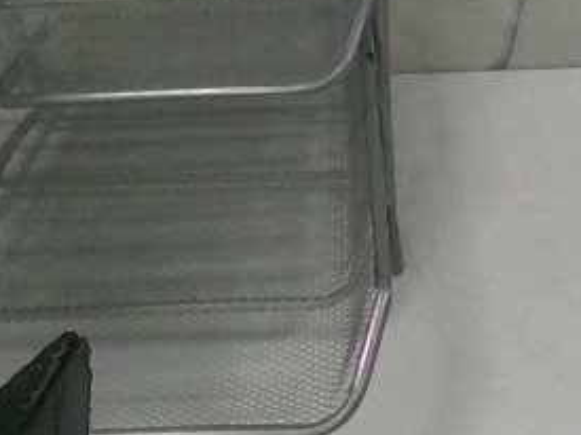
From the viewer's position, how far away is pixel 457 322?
47.3cm

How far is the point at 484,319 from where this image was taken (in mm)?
473

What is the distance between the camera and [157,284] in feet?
1.663

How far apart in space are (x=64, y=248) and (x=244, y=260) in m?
0.117

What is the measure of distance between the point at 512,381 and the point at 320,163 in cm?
22.6

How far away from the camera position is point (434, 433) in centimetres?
41.2

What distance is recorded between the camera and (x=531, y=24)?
2.228ft

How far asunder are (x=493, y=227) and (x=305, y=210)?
0.123 meters

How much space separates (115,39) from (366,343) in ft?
1.358

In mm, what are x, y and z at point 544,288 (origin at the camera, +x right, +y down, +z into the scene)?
(149, 41, 492)

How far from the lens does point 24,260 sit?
534 mm

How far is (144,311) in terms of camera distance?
470mm

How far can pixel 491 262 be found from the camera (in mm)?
511

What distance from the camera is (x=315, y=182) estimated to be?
1.909 feet

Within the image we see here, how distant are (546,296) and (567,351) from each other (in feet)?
0.141

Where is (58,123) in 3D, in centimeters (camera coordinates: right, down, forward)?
(-18.1, -7.4, 66.3)

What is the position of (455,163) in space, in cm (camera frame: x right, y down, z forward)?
(11.9, -3.9, 60.0)

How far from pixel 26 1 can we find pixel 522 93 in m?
0.392
